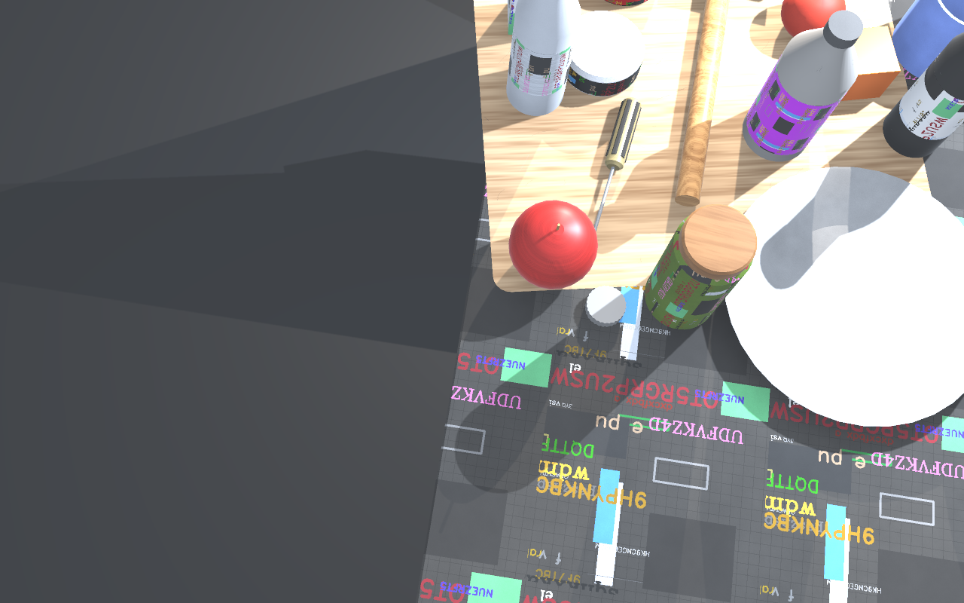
Prompt: Distance of the can at pixel (605, 54) from the lens? Answer in a sentence.
Response: The can at pixel (605, 54) sits about 40.1 in away.

Prompt: the jar at pixel (700, 266) further than 50 in from cam
Response: no

Prompt: please estimate depth for the cap at pixel (605, 306)
Tell me briefly.
Response: Roughly 37.7 in.

